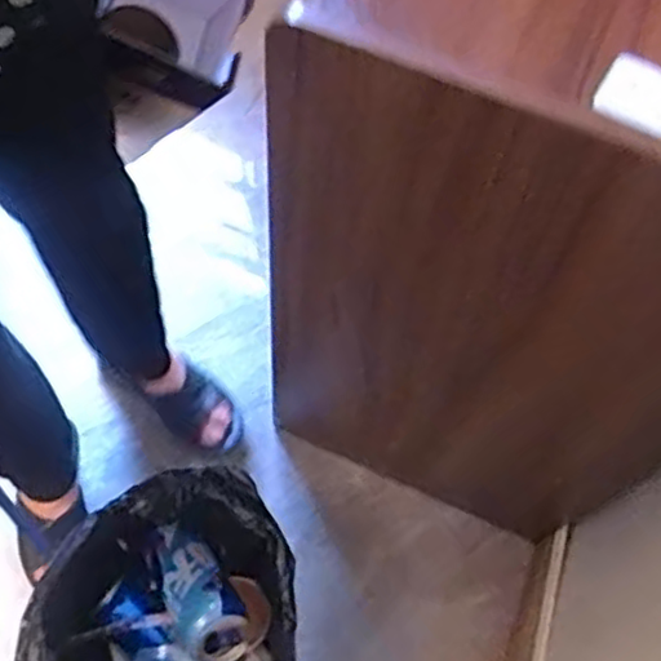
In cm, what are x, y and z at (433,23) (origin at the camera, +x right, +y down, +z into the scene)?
(6.7, -20.1, 49.3)

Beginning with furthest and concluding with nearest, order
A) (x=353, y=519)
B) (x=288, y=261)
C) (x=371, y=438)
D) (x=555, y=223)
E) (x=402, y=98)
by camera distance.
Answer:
(x=353, y=519) → (x=371, y=438) → (x=288, y=261) → (x=555, y=223) → (x=402, y=98)

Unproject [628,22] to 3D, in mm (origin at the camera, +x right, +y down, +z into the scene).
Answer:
(207, -214, 519)

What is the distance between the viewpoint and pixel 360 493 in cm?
114.6

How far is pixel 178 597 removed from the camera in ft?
2.680

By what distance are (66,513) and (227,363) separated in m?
0.289

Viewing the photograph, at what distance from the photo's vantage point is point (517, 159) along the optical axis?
0.463 metres

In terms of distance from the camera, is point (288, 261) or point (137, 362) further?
point (137, 362)

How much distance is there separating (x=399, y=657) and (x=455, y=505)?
0.209 meters

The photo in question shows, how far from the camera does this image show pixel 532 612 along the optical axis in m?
0.991

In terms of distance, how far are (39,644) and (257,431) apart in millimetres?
427

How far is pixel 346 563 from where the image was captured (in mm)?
1142

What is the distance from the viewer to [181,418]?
112.1cm

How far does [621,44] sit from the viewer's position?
51.3cm

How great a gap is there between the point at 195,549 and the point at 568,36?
62.3 centimetres

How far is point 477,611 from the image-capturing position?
1096mm

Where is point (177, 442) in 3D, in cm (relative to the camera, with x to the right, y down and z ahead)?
(-21.9, 15.5, 116.8)

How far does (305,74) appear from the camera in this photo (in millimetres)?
465

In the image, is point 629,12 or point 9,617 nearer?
point 629,12

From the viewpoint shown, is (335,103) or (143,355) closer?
(335,103)

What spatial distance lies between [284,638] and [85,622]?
8.58 inches

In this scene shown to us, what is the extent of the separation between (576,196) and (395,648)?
2.684 feet

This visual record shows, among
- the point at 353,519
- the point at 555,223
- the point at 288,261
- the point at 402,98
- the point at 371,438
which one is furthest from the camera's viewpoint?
the point at 353,519
